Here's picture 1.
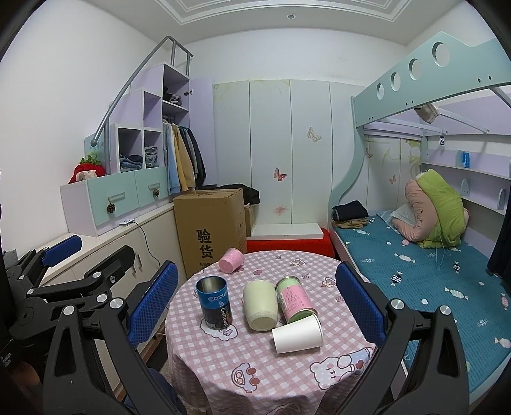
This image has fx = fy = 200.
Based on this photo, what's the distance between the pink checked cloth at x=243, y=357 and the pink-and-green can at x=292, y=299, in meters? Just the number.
0.164
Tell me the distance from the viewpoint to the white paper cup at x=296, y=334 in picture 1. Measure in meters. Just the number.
0.296
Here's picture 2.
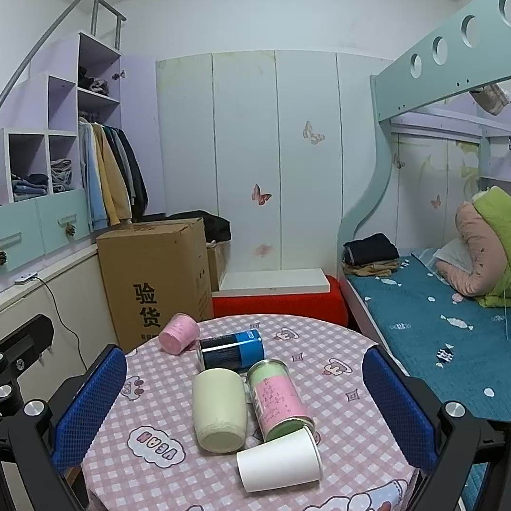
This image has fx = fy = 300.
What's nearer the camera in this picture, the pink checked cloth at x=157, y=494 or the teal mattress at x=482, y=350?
pink checked cloth
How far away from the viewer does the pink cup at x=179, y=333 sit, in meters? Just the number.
0.568
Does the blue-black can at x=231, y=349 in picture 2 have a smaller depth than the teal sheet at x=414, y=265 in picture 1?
Yes
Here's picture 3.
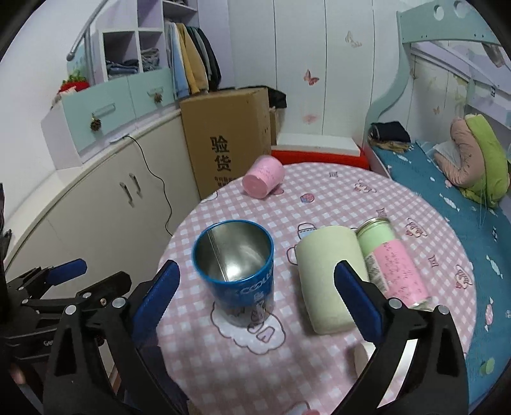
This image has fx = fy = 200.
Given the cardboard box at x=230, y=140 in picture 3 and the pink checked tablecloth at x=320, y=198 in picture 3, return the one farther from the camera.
cardboard box
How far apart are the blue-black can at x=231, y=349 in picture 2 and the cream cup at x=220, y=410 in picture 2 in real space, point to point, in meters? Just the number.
0.158
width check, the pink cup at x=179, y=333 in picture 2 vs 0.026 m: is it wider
Yes
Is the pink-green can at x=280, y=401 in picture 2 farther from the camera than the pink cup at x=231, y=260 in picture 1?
No
